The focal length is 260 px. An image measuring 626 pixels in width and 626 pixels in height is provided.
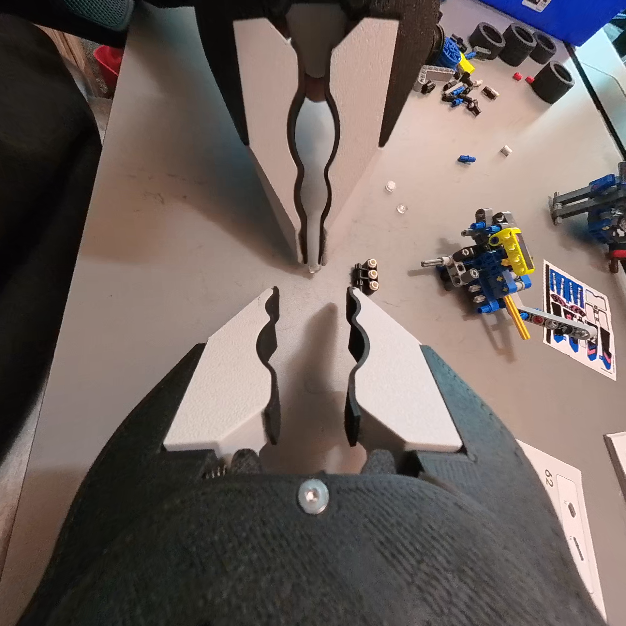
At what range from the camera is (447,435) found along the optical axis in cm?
6.4

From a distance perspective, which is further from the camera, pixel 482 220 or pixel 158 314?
pixel 482 220

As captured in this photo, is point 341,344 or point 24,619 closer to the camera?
point 24,619

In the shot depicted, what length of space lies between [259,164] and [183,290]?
75mm

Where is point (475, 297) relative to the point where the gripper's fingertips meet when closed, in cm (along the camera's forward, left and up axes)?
(3.4, -11.5, -0.3)

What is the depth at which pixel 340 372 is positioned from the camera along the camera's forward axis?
154 mm

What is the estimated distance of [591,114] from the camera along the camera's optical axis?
37.5 centimetres

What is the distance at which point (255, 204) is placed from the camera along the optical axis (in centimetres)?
17.1

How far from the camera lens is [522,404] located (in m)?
0.185

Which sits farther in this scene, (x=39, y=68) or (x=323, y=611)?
(x=39, y=68)

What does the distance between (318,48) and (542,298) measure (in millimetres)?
246

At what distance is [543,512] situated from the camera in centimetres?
5.1

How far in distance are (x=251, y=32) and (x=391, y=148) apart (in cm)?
15.9

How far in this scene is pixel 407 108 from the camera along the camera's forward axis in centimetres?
25.2

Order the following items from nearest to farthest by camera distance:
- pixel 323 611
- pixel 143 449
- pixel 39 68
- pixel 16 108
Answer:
pixel 323 611 → pixel 143 449 → pixel 16 108 → pixel 39 68

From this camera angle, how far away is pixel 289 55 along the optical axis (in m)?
0.106

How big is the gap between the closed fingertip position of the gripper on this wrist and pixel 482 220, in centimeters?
13.4

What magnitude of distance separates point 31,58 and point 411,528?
0.291 m

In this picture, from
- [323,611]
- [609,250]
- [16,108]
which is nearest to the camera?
[323,611]

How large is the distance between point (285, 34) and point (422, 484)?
0.568 feet

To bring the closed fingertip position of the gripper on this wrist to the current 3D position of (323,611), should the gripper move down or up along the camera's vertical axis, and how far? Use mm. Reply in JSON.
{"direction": "down", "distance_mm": 57}

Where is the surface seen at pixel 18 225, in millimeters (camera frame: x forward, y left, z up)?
(123, 139, 41)

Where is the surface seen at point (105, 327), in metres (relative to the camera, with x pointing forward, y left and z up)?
(0.126, 0.100, -0.007)

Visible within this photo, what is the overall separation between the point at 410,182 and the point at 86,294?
0.779 feet

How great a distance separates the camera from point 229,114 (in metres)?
0.187

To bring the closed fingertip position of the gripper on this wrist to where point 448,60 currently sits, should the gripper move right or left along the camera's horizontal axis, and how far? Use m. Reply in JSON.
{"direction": "right", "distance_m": 0.142}

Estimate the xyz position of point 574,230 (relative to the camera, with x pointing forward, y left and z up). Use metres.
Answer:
(0.272, -0.270, 0.085)
